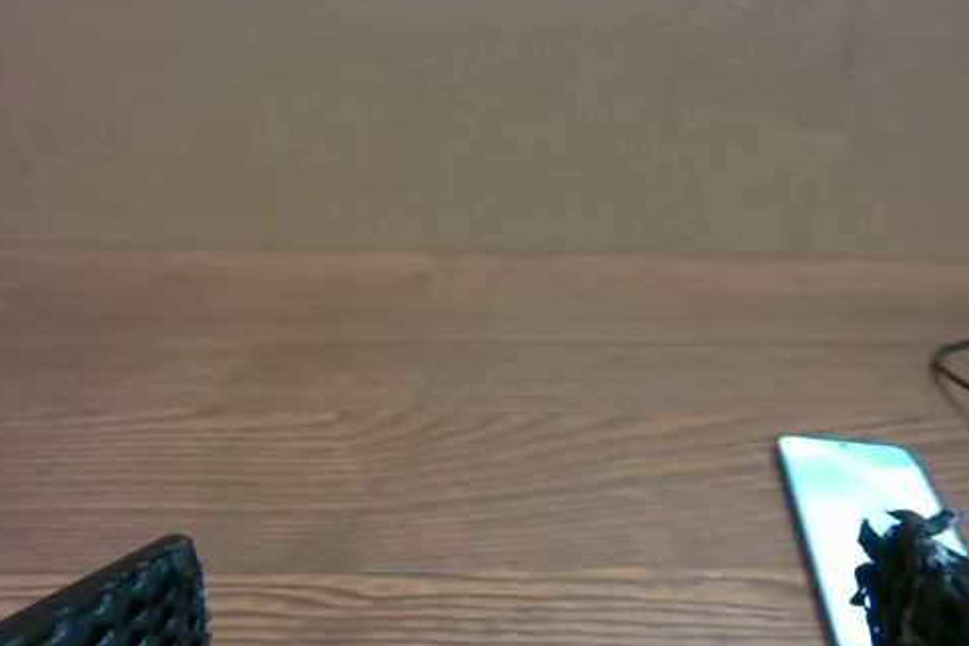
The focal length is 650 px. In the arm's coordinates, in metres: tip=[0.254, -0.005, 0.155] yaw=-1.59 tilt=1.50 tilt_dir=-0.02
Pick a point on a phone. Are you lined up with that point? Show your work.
Phone: at (853, 480)
Going straight down, the gripper lands: below the image
Offset right in the image ≈ 0.187 m
Offset up in the image ≈ 0.199 m
Image right, in the arm's axes = (cos(yaw), sin(yaw)) = (cos(-1.59), sin(-1.59)) = (-0.019, -1.000)
Image up, in the arm's axes = (-sin(yaw), cos(yaw)) = (1.000, -0.019)
Move = offset right × image right + offset up × image up = 0.187 × (-0.019, -1.000) + 0.199 × (1.000, -0.019) = (0.195, -0.191) m
Goal = tip + move = (0.254, -0.005) + (0.195, -0.191) = (0.449, -0.196) m
Distance to move = √(0.195² + (-0.191)²) = 0.273 m
Lined up (within 0.02 m)? 0.273 ≥ 0.02, so no
